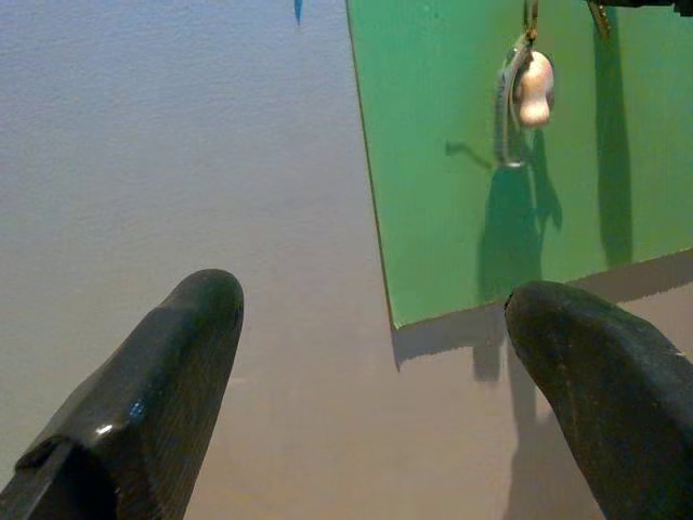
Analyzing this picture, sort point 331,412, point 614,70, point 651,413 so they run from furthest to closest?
1. point 331,412
2. point 614,70
3. point 651,413

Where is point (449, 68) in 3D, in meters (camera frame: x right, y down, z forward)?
(0.059, -0.113, 0.262)

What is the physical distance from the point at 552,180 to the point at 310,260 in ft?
0.58

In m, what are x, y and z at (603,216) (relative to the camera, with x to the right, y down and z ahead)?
(0.193, -0.033, 0.334)

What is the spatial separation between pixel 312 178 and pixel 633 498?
23.5 cm

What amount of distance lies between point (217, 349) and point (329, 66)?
20.9 centimetres

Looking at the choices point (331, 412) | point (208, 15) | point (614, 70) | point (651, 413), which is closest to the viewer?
point (651, 413)

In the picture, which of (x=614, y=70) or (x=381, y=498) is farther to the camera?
(x=381, y=498)

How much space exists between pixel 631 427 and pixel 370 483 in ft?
1.25

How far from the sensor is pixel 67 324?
0.27 meters

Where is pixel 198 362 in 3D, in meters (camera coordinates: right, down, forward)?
(-0.025, 0.017, 0.072)

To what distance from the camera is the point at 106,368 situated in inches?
2.49

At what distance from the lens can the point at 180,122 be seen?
9.69 inches

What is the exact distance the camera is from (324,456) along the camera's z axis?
0.37m

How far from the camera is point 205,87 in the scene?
242 millimetres

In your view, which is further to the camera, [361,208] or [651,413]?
[361,208]

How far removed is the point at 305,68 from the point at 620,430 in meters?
0.23

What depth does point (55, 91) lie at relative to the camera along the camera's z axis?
0.746 ft

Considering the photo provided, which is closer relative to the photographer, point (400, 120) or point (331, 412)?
point (400, 120)

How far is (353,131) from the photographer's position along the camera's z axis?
266 mm

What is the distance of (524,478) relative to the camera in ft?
1.47

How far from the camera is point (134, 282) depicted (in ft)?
0.89

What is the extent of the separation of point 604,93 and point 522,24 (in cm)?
7.9
